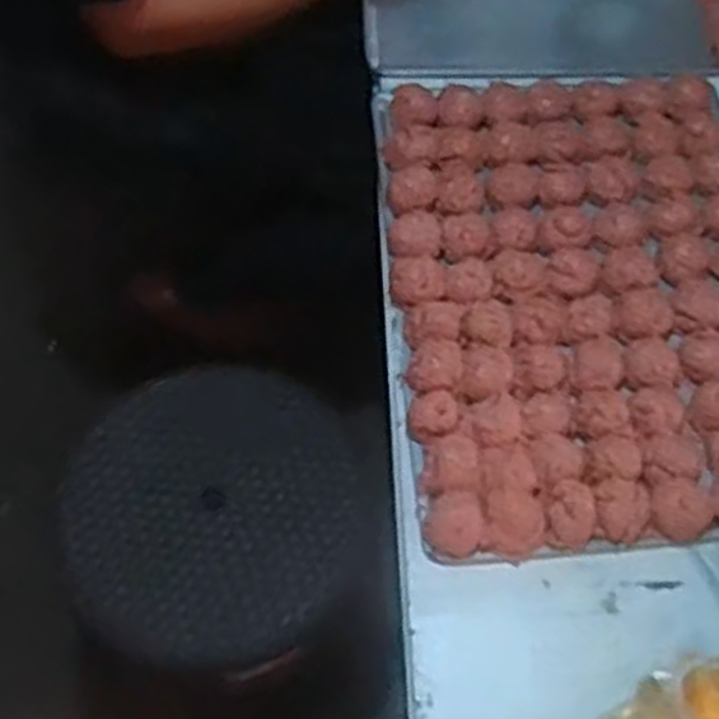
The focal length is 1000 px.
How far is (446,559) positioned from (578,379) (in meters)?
0.174

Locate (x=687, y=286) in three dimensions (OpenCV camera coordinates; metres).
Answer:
(0.270, -0.060, 0.806)

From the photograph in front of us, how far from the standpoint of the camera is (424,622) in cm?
68.9

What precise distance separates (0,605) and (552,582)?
3.206 feet

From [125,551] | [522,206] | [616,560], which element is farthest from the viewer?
[125,551]

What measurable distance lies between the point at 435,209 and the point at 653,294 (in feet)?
0.640

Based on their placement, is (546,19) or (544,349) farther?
(546,19)

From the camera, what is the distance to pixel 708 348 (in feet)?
2.563

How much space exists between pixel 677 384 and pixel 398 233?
256 mm

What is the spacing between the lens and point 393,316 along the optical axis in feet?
2.650

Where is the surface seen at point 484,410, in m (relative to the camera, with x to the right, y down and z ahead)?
(0.093, 0.038, 0.743)

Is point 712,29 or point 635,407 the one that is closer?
point 635,407

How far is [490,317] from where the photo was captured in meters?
0.784

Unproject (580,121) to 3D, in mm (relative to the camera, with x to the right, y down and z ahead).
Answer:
(205, -221, 913)

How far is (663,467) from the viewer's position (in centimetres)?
72.4

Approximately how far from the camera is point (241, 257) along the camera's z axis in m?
1.421

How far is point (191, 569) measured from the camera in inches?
37.56

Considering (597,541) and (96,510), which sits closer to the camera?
(597,541)

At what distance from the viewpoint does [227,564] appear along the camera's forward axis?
957 millimetres

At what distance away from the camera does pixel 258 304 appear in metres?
1.433

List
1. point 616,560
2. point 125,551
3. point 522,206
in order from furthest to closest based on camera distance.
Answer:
point 125,551, point 522,206, point 616,560

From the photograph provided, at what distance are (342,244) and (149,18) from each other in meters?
0.548

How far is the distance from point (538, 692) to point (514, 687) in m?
0.016
